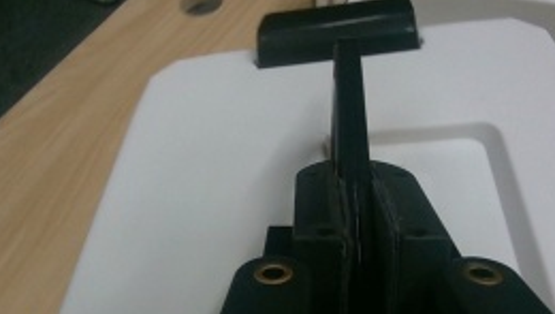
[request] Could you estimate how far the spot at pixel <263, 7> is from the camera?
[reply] About 528mm.
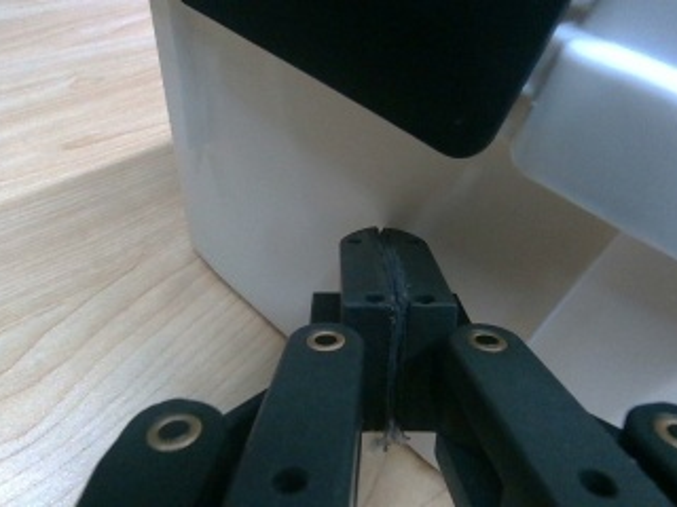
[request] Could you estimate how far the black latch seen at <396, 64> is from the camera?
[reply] About 71mm.
